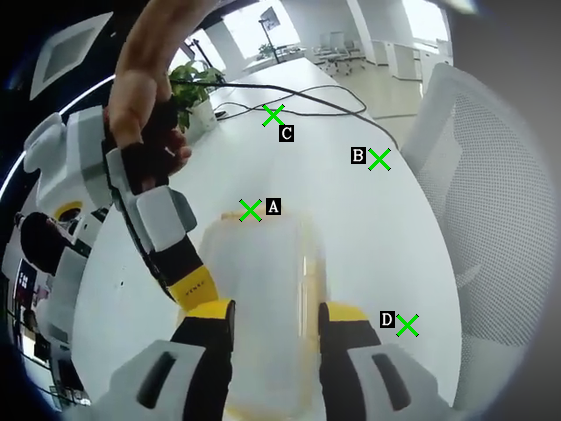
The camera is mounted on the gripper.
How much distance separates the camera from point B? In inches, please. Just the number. 9.6
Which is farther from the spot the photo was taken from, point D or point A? point A
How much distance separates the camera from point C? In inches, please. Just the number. 18.4
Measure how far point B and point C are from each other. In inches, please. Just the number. 13.5
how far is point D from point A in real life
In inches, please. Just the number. 9.8
